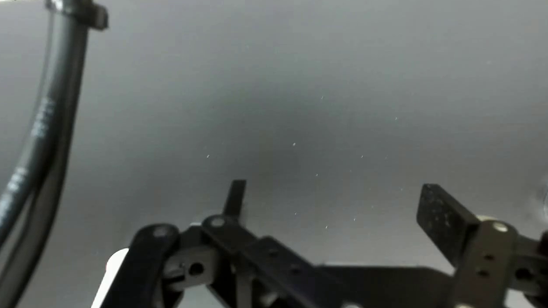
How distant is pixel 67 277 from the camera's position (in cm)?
51.9

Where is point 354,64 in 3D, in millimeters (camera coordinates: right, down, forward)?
(104, -116, 414)

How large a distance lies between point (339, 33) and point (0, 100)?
1.418 feet

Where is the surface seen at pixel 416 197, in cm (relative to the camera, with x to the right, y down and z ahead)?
(22.2, 6.8, 49.7)

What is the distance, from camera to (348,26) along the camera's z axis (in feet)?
1.302

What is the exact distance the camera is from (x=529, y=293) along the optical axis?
0.115 meters

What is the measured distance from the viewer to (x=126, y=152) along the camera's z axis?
0.442 meters

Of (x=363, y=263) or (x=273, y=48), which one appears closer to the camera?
(x=273, y=48)

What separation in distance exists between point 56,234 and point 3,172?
4.55 inches

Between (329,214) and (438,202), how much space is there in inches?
14.38

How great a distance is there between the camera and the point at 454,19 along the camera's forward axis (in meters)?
0.401

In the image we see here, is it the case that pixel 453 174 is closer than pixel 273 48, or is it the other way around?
pixel 273 48

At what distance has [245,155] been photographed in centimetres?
45.3

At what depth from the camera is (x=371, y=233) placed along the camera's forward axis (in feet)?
1.704

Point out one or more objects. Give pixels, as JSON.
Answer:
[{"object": "cable", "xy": [50, 129]}]

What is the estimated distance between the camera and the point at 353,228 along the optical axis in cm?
51.3

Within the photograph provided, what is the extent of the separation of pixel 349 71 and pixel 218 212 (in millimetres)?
277

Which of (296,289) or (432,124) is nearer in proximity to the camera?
(296,289)
